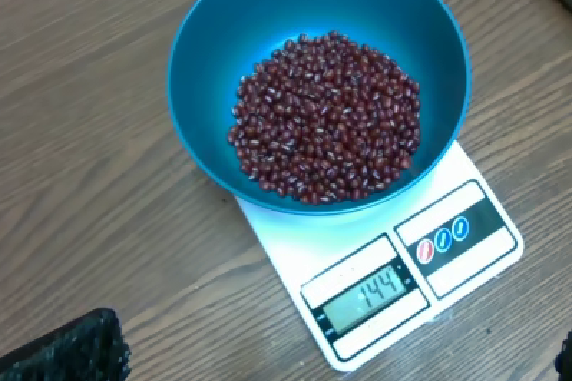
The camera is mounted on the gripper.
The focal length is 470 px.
1. I need to know whether the scale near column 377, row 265 is less than 9 centimetres from the hand's fingertips. (Y/N)
N
2. Estimate how much forward motion is left before the fingertips draw level with the display near column 366, row 298. (Unit: cm)
16.6 centimetres
3. How far left/right must the TCP travel to sit in line with the display near column 366, row 298 in cm?
0.9 centimetres to the right
